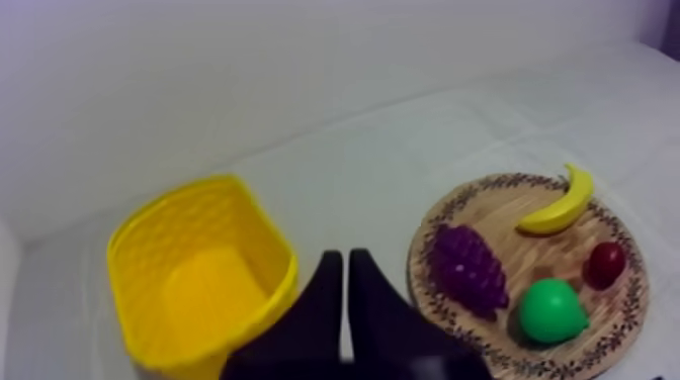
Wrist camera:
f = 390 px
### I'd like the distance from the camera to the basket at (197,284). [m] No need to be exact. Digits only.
0.49

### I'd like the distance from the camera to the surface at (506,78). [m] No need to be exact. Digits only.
0.80

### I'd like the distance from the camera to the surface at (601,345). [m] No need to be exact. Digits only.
0.35

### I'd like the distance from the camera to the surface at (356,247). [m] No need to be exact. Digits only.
0.52

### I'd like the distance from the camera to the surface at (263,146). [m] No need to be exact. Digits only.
0.70

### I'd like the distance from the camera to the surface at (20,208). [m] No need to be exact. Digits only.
0.55

